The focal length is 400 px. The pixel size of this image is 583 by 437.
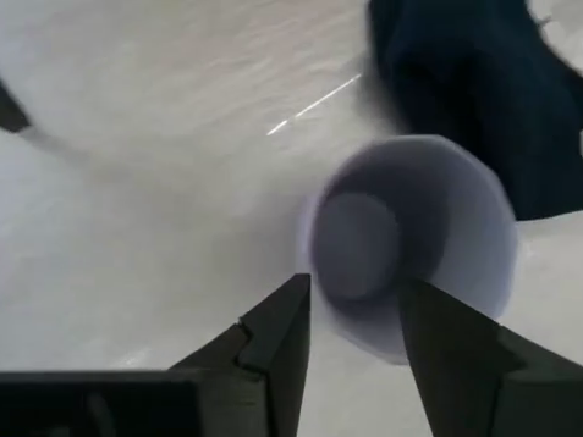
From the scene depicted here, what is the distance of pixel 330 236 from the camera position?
0.24 meters

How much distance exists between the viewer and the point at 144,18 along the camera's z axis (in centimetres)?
24.2

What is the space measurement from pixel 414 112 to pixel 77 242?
209 mm

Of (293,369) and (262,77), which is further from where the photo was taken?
(262,77)

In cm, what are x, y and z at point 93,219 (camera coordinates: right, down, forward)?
(-11.3, 0.0, 23.6)

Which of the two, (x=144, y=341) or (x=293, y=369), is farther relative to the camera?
(x=144, y=341)

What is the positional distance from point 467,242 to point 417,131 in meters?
0.09

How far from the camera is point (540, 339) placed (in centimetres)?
26.7

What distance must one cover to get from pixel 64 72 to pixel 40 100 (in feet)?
0.07

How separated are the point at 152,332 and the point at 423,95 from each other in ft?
0.69

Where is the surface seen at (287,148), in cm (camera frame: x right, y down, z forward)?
(-0.2, -4.4, 25.0)

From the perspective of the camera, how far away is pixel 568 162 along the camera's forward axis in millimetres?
233

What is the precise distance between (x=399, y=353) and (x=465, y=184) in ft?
0.26

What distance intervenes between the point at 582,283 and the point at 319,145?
0.22 metres

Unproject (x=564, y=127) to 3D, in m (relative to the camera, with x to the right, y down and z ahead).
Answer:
(0.170, -0.057, 0.234)

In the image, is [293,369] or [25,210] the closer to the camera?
[293,369]

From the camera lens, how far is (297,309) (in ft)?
0.27

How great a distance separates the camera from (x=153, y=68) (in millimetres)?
242

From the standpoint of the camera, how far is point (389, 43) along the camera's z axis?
238mm

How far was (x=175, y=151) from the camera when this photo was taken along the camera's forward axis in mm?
242

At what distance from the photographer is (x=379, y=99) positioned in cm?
25.8
